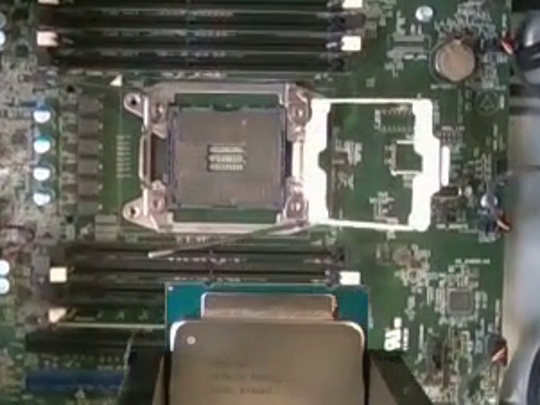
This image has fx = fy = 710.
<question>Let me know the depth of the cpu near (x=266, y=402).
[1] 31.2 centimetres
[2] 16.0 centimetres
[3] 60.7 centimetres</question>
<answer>[2]</answer>
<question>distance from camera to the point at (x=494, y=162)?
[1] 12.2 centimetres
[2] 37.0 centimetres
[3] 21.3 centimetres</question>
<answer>[2]</answer>
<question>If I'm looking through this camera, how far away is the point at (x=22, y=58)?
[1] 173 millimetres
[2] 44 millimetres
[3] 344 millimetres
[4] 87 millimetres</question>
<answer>[3]</answer>
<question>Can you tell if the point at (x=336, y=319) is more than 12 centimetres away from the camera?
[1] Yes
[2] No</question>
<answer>[1]</answer>
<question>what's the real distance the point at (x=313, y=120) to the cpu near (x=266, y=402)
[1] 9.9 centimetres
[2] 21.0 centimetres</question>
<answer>[2]</answer>
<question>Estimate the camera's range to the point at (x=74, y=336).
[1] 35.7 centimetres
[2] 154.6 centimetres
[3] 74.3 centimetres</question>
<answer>[1]</answer>
